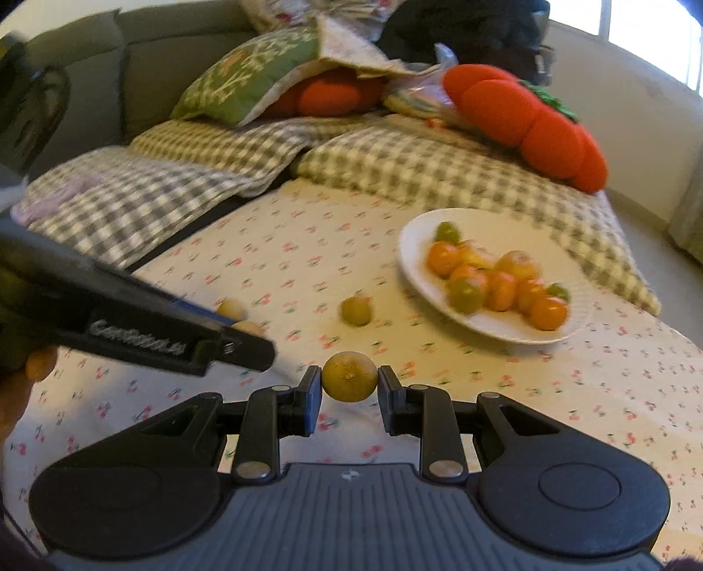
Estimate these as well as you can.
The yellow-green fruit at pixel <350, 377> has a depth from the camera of 13.5 cm.
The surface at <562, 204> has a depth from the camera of 38.6 cm.
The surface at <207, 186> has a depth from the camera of 40.3 cm.
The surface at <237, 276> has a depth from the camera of 34.0 cm.
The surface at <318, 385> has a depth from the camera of 12.6 cm.
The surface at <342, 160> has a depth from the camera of 47.1 cm.
